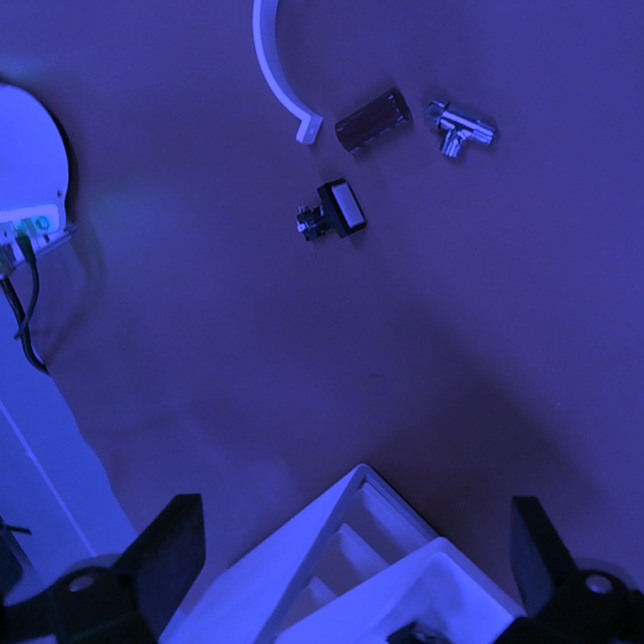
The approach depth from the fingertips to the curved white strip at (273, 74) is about 32.0cm.
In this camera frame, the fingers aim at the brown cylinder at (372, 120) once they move up.
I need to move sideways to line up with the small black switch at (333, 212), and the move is 4.1cm left.
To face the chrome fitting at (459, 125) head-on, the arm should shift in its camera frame up.
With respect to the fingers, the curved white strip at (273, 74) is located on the left.
